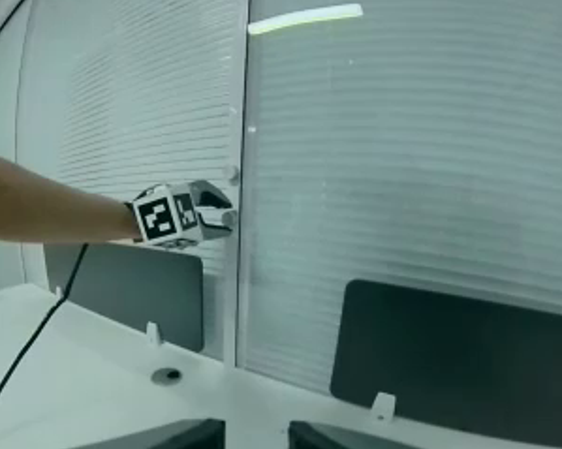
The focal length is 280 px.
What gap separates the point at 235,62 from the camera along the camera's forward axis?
559 mm

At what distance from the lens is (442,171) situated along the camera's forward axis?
43.8 centimetres

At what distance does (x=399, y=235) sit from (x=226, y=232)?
1.004 feet

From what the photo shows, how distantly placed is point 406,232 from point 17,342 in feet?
3.155

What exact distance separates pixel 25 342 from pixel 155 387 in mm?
444

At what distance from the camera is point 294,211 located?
0.537m

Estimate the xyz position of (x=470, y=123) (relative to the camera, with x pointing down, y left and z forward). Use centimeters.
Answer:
(-17.1, -30.2, 41.8)

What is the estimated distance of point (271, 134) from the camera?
55.1 cm

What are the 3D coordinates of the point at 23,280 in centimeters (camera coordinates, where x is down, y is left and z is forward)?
(22.8, 128.8, 108.4)

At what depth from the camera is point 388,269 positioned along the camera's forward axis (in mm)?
470

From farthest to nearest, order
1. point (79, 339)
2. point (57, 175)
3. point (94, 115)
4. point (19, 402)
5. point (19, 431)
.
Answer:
point (57, 175)
point (94, 115)
point (79, 339)
point (19, 402)
point (19, 431)

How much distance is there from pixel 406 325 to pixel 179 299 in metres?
0.479

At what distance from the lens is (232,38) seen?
1.892 ft

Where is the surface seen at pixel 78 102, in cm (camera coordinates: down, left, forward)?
(-43.9, 66.0, 81.1)

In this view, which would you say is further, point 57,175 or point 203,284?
point 57,175

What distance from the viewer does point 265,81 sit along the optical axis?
552 mm

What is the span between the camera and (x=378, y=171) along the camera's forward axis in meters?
0.478

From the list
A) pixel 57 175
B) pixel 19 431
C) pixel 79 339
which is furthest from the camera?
pixel 57 175

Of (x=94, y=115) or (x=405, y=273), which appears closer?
(x=405, y=273)

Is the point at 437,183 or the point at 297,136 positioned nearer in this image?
the point at 437,183

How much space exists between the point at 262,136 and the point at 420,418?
23.52 inches

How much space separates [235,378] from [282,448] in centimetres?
20.4

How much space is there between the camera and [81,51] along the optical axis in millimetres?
807
